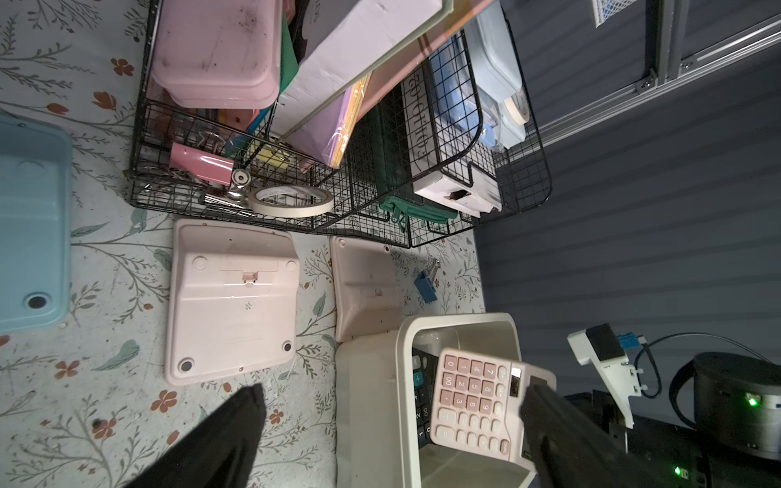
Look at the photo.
tool tip to the calculator at (481, 383) along axis (millimeters): 159
left/right shift for the calculator at (481, 383) (millimeters): 110 right
